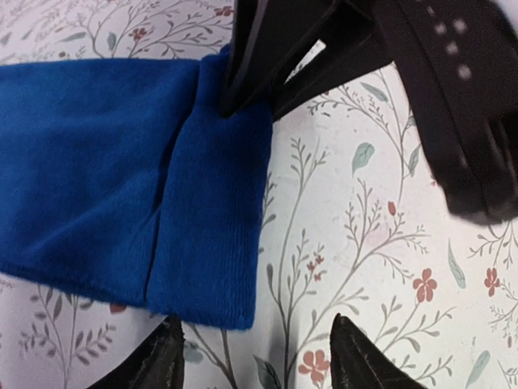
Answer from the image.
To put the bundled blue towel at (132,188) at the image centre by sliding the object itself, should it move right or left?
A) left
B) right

B

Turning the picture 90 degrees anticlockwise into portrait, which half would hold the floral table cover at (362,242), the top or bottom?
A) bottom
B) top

B

